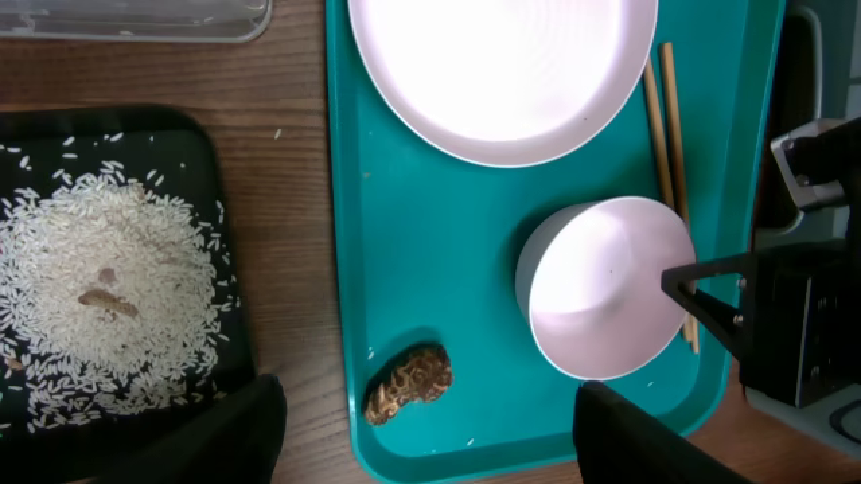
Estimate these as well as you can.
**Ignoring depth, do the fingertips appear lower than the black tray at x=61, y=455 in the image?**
no

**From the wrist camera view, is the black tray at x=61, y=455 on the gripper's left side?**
yes

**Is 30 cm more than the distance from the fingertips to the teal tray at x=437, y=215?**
yes

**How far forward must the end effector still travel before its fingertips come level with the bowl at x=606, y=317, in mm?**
approximately 197 mm

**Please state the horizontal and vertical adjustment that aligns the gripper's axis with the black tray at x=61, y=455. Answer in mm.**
left: 216 mm; down: 151 mm

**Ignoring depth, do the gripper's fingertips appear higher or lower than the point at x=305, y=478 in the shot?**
higher

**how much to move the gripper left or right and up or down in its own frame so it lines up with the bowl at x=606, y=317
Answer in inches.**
right: 5.1 in; down: 4.8 in

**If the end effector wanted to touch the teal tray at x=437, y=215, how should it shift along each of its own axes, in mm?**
right: 5 mm; down: 38 mm; forward: 196 mm

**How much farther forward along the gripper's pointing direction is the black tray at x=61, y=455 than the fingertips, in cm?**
approximately 10.2 cm

